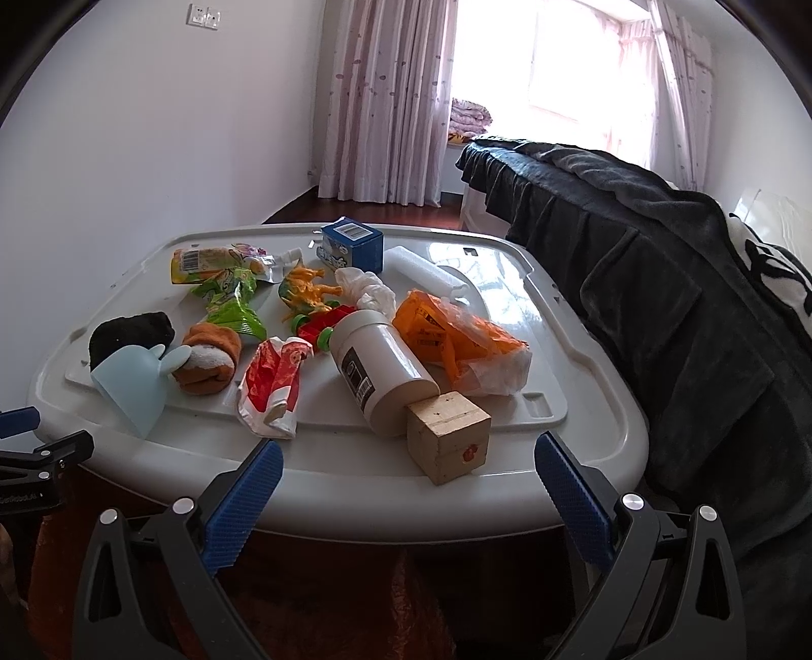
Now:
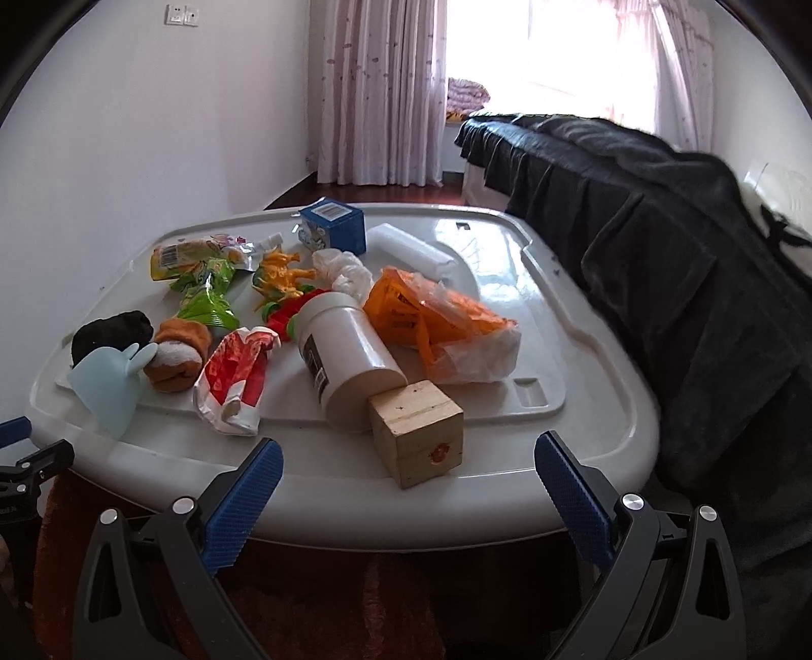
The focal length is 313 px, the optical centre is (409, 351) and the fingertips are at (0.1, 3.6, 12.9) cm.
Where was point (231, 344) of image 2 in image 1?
[264, 352]
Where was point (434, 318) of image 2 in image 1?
[460, 337]
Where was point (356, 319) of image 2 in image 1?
[392, 335]
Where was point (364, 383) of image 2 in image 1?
[405, 391]
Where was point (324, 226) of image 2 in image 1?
[346, 245]
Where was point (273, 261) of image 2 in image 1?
[299, 276]
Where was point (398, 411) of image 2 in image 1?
[436, 416]
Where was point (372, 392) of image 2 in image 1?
[410, 400]
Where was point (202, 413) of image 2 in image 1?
[241, 416]
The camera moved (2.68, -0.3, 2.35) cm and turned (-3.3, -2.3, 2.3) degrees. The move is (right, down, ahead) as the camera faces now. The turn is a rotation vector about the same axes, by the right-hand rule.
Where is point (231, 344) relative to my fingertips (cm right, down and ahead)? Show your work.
In image 1: (264, 352)
Lens distortion: too large to triangulate
Estimated depth ≈ 18.7 cm
Right of the camera ≈ -12.1 cm
Down from the camera ≈ -0.4 cm
Offset = (right, down, depth) − fingertips = (-12.1, -0.4, 18.7) − (0.1, 3.6, 12.9) = (-12.2, -4.0, 5.8) cm
If I closed now, would that point be between the fingertips? no
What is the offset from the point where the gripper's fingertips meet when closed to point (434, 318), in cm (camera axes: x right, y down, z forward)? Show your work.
In image 1: (460, 337)
Lens distortion: small
Without the rotation = (460, 337) rotated by (3.3, 2.3, -2.3) degrees = (472, 316)
Disparity in x = 472 − 434 = 38 px
Pixels from centre = 472 − 409 = 63 px
Depth = (focal length × move right − pixels from centre × move ahead) / disparity = (313 × 2.68 − 63 × 2.35) / 38 = (838.84 − 148.05) / 38 = 690.79 / 38 = 18.2 cm
Right of the camera = (x − centre x) × depth / focal length = (434 − 409) × 18.2 / 313 = 1.5 cm
Down from the camera = (y − centre y) × depth / focal length = (318 − 351) × 18.2 / 313 = -1.9 cm
Offset = (right, down, depth) − fingertips = (1.5, -1.9, 18.2) − (0.1, 3.6, 12.9) = (1.4, -5.5, 5.3) cm
If I closed now, would that point be between the fingertips? no
